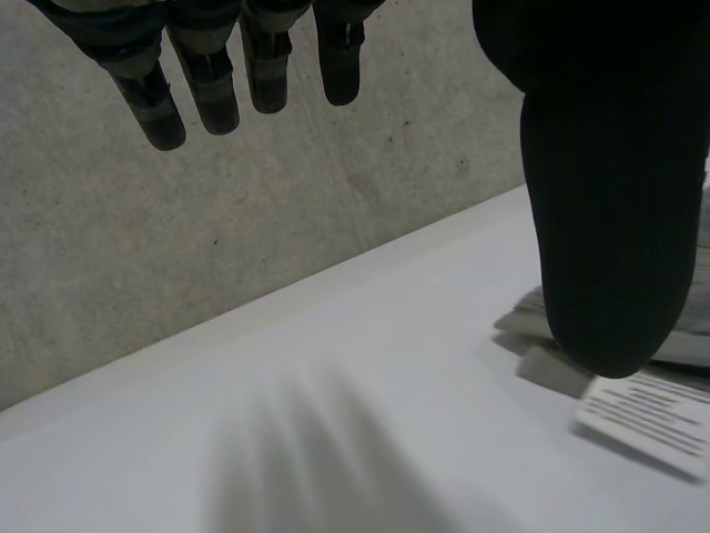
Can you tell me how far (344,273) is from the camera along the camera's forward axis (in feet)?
2.026

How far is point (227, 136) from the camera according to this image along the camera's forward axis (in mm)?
608

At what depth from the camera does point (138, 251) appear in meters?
0.586

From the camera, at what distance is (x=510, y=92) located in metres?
0.757

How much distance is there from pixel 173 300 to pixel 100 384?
147 millimetres

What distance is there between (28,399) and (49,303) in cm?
12.9

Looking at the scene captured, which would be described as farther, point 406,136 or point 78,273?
point 406,136

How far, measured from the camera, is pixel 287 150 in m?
0.638

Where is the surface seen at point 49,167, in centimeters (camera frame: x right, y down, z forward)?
(-38.4, -12.9, 54.0)

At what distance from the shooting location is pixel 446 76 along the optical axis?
710 mm

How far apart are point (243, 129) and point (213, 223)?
14.0 centimetres

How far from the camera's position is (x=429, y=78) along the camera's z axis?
0.700 metres

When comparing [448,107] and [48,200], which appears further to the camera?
[448,107]

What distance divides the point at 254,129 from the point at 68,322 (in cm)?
36.0

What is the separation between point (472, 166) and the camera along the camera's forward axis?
74.6cm

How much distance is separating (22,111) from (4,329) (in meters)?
0.271

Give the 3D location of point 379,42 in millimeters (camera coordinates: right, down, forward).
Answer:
(37, -349, 665)

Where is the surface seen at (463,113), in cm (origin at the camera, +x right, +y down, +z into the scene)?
(18.0, -26.2, 72.8)

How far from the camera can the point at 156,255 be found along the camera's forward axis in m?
0.595

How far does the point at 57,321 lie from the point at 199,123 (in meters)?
0.321
